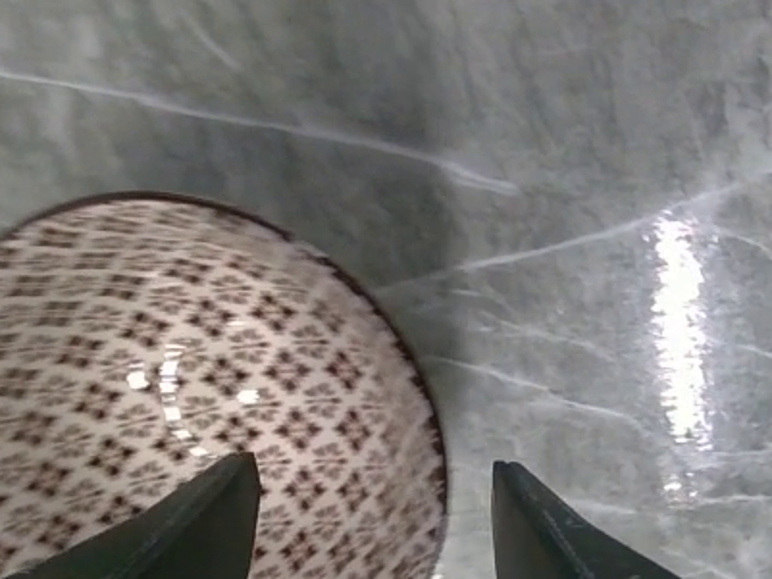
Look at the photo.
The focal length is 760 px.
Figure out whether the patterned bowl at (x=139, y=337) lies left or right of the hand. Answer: left
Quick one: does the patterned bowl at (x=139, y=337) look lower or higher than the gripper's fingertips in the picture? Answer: higher
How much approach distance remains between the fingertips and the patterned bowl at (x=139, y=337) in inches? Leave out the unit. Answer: 2
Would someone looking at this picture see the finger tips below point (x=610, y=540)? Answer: no
